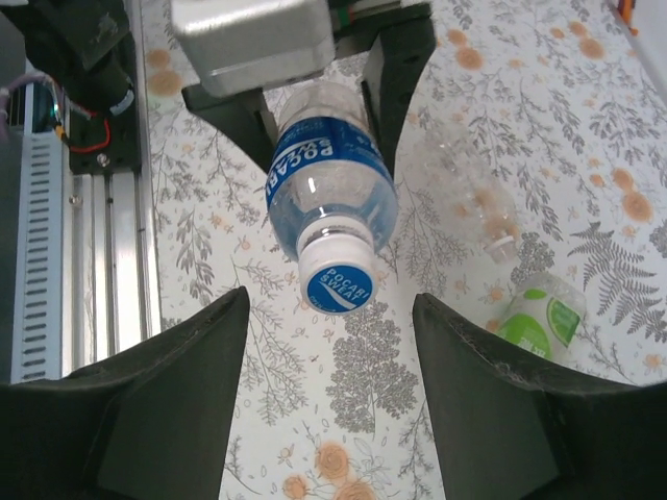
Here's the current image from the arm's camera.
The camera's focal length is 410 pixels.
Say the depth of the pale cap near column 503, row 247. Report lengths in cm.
Roughly 42.4 centimetres
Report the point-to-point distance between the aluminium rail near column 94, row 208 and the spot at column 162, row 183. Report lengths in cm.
Roughly 7.2 centimetres
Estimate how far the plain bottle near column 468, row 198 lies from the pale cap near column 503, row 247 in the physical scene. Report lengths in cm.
Roughly 8.8 centimetres
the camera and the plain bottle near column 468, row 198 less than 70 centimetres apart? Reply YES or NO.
YES
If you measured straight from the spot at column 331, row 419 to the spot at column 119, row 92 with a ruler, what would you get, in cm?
Roughly 40.6 centimetres
